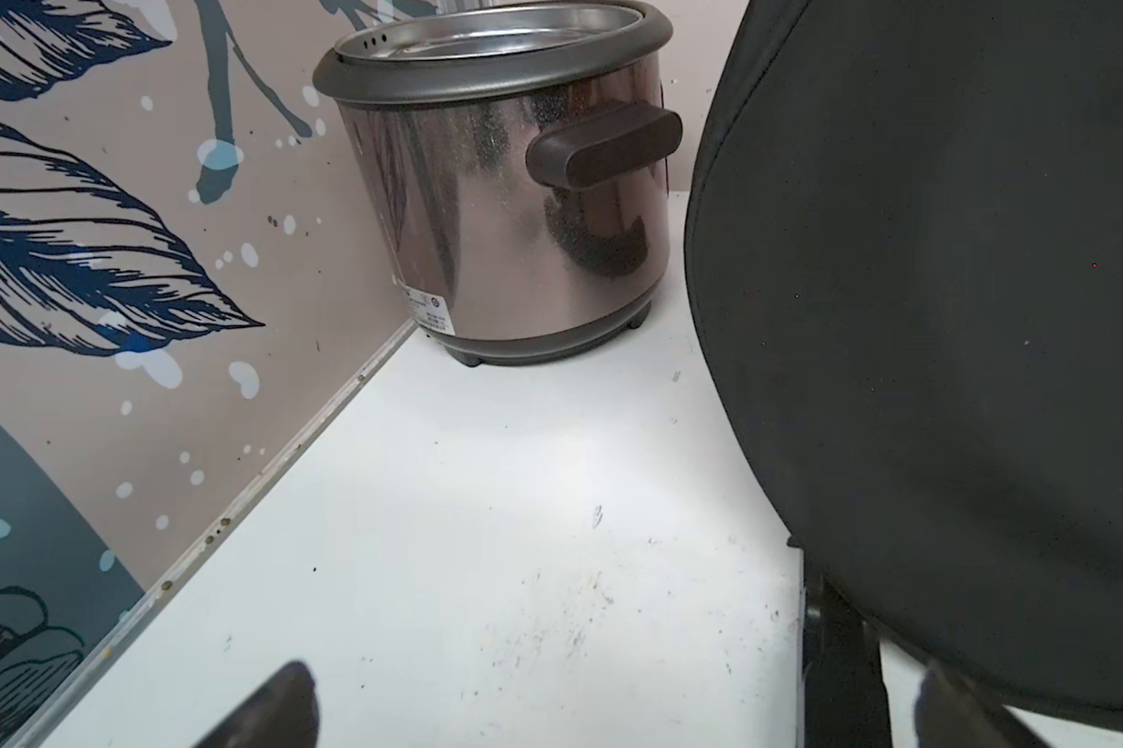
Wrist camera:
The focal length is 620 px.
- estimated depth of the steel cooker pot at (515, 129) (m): 0.297
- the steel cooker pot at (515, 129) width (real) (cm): 16.1
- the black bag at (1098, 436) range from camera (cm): 17.3
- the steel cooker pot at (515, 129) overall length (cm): 24.1
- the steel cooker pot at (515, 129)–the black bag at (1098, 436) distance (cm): 25.2
